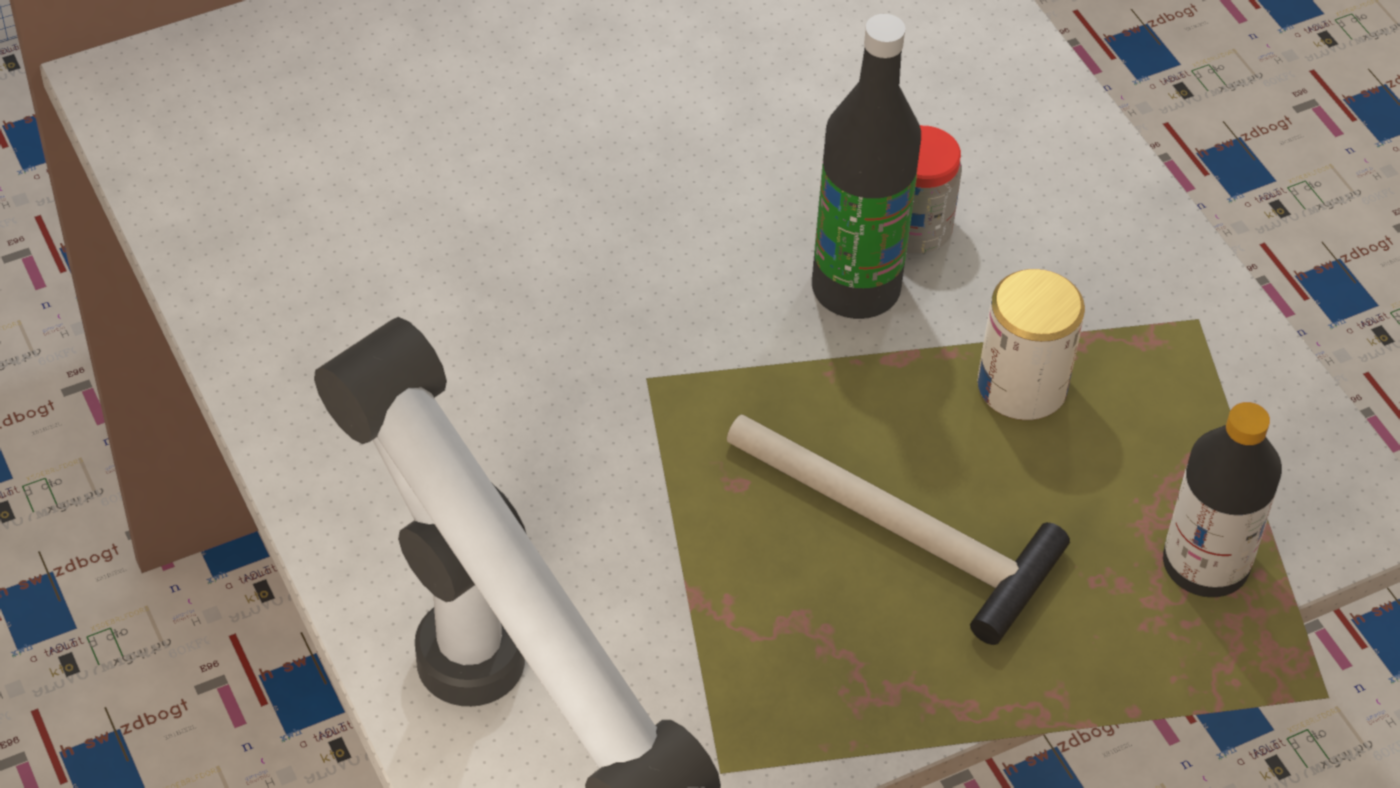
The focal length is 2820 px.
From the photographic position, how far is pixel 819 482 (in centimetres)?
222.2

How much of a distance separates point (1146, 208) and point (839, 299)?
29.9 centimetres

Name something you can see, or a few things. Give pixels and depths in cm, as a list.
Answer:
- hammer (918, 527): 219.3 cm
- bottle (867, 184): 222.0 cm

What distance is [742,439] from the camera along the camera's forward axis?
2245mm

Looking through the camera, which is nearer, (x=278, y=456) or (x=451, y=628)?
(x=451, y=628)

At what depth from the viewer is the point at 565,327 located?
2336mm

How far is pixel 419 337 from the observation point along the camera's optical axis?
1.94 meters

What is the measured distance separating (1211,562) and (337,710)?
118.8 cm

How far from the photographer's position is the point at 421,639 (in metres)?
2.10

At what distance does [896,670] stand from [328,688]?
3.484 ft

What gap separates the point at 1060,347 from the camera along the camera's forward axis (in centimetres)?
221.7

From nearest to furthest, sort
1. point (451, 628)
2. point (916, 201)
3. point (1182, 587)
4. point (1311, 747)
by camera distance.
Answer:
1. point (451, 628)
2. point (1182, 587)
3. point (916, 201)
4. point (1311, 747)

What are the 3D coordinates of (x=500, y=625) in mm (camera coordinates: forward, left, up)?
(2091, 148, -171)

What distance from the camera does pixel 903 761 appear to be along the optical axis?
2.09m

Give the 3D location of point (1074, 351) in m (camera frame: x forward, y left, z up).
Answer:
(2.243, -0.298, 0.034)

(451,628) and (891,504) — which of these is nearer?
(451,628)

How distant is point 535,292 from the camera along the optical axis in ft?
7.74

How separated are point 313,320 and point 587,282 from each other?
9.05 inches
